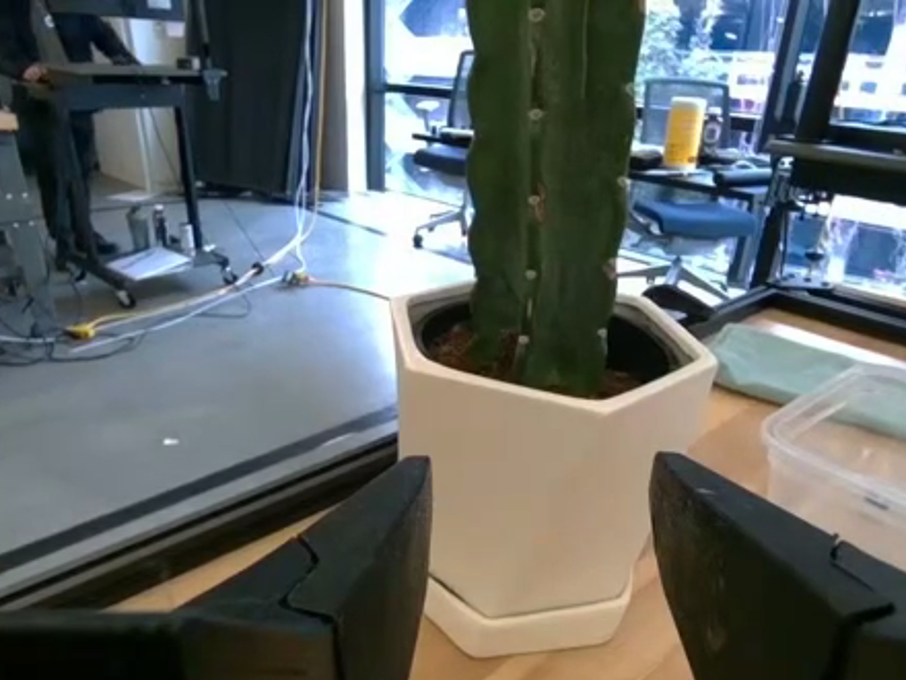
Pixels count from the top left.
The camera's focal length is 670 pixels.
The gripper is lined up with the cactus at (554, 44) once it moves 0.7 inches right and 3.3 inches up.
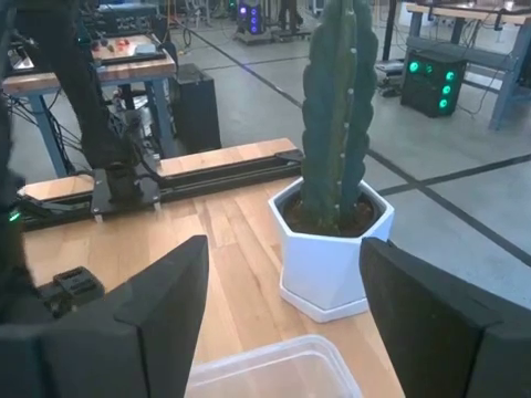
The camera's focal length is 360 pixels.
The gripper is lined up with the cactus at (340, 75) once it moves 2.6 inches right and 1.8 inches up.
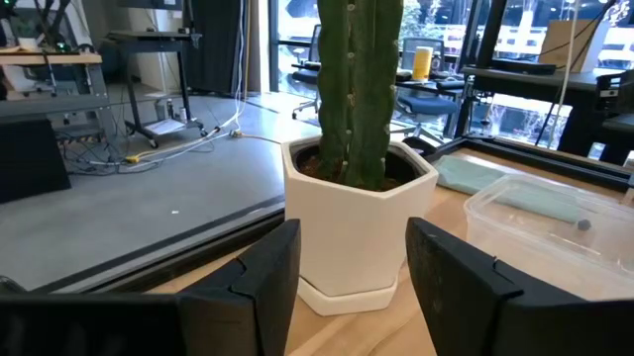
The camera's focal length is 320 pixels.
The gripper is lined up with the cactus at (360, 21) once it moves 0.7 inches right and 3.3 inches up.
